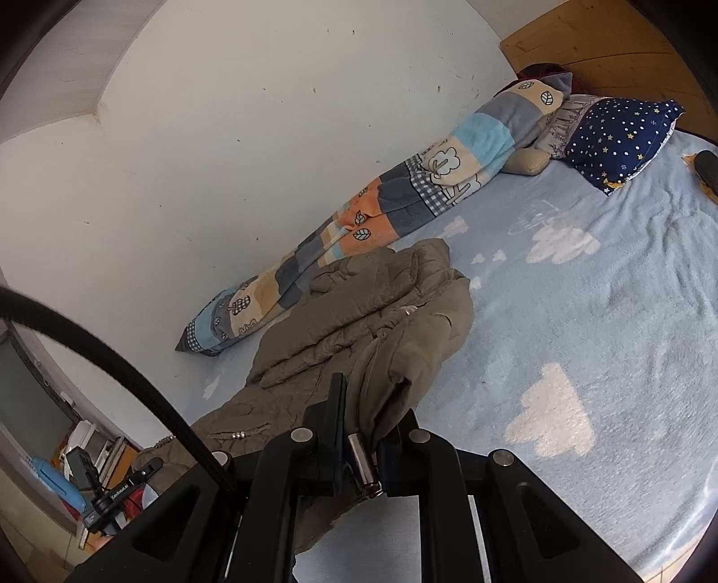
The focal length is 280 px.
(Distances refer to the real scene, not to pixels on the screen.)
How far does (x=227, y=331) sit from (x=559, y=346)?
107.7 centimetres

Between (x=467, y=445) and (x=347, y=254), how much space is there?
67.9 cm

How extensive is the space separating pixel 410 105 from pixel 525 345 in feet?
3.659

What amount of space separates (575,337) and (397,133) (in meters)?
1.109

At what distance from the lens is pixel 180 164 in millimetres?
1132

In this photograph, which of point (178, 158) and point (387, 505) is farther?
point (178, 158)

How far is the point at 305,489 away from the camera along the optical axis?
64 millimetres

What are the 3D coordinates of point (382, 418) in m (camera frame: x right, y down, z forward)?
(0.009, 0.036, 0.087)

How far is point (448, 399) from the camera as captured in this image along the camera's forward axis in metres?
0.294

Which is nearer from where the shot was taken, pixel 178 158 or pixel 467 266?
pixel 467 266

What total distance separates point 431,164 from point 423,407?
0.650 meters

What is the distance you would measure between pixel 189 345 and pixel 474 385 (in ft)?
3.924

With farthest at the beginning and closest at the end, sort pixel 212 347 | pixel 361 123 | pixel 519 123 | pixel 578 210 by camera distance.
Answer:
1. pixel 212 347
2. pixel 361 123
3. pixel 519 123
4. pixel 578 210

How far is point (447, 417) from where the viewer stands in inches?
10.81

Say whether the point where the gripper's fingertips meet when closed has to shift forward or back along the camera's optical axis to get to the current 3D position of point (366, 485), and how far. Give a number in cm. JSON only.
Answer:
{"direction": "back", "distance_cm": 5.4}

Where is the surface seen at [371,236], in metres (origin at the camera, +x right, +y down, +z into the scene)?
(0.051, -0.214, 0.790)

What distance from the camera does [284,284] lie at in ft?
3.086

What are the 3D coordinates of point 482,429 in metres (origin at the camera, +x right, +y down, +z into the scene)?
(0.127, 0.119, 0.234)

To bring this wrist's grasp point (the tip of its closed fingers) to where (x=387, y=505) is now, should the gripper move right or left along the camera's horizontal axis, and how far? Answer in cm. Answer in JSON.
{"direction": "right", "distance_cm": 3.3}

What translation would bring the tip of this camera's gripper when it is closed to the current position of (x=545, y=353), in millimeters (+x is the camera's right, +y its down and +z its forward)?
(201, 10, 111)

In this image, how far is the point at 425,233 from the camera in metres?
0.708

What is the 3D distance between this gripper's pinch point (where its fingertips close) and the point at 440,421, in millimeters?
196

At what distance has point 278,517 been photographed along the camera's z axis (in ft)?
0.147

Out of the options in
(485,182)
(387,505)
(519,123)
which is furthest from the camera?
(485,182)

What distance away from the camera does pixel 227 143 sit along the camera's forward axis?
106.9 cm

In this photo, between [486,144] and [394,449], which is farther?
[486,144]

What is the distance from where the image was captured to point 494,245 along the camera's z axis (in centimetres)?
45.0
